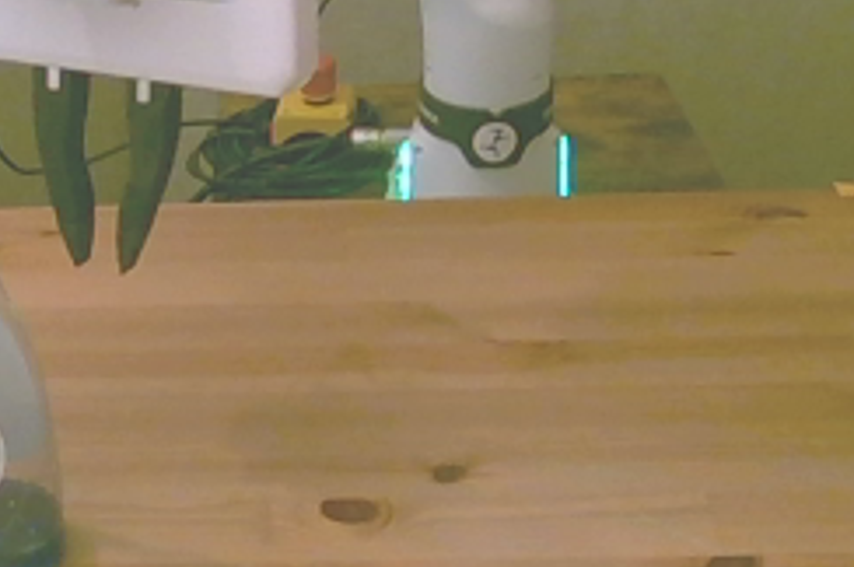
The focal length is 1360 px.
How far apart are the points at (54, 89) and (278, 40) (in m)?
0.12
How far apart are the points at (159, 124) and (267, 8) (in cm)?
8.1
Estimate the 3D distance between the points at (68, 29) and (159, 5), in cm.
4.8
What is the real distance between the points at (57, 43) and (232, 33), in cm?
8.8
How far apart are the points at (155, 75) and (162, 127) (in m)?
0.03
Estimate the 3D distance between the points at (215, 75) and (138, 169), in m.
0.07
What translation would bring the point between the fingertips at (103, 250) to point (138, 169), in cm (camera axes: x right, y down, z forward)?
2.1, -3.7, -3.5
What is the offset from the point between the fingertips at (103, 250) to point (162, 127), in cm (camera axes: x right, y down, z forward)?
3.4, -5.6, -4.4
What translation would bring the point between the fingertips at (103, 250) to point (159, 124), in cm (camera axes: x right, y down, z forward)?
3.2, -5.7, -4.7
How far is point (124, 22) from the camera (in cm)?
61.7
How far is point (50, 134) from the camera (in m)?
0.66
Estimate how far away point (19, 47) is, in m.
0.64
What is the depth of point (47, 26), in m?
0.63
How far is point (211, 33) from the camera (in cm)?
60.5
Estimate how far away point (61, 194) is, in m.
0.67
